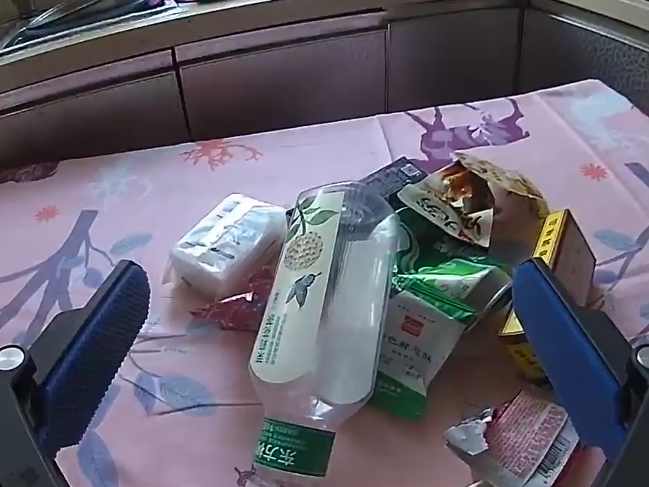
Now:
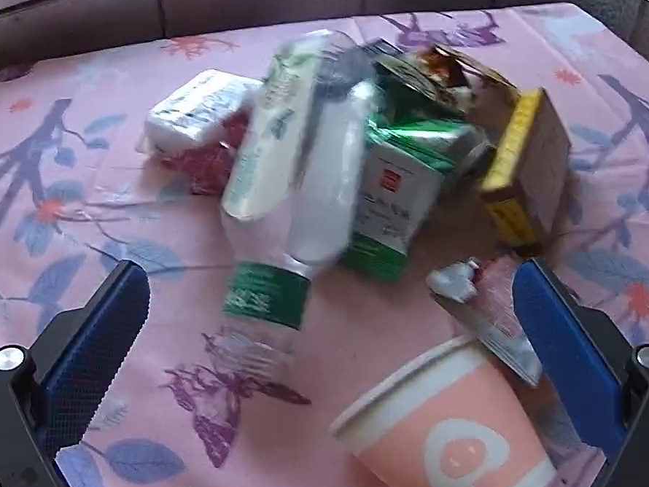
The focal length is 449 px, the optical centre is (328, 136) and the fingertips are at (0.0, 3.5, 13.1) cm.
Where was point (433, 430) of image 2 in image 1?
out of view
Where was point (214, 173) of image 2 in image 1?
[241, 319]
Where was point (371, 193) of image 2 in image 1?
[394, 336]
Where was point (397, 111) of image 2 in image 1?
[420, 247]
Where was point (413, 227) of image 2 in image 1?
[435, 369]
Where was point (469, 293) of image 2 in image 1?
[483, 449]
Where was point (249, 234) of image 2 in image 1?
[276, 394]
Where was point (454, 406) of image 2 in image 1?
out of view
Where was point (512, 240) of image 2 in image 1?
[531, 373]
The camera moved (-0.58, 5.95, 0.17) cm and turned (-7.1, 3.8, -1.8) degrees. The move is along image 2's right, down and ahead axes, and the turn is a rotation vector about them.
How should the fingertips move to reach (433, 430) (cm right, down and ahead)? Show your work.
In image 1: out of view, so can't triangulate
Depth by eye ≈ 15.0 cm
Right of the camera ≈ 4.3 cm
Down from the camera ≈ 12.0 cm
From the fingertips = (right, down, depth) − fingertips = (4.3, 12.0, 15.0) − (0.0, 3.5, 13.1) = (4.3, 8.5, 1.9) cm
Is that point where the fingertips would close? no
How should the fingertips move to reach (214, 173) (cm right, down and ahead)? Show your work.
In image 1: (241, 319)
Lens distortion: too large to triangulate
Depth by eye ≈ 28.6 cm
Right of the camera ≈ -7.5 cm
Down from the camera ≈ 2.5 cm
From the fingertips = (right, down, depth) − fingertips = (-7.5, 2.5, 28.6) − (0.0, 3.5, 13.1) = (-7.5, -1.0, 15.5) cm
Is that point where the fingertips would close? no
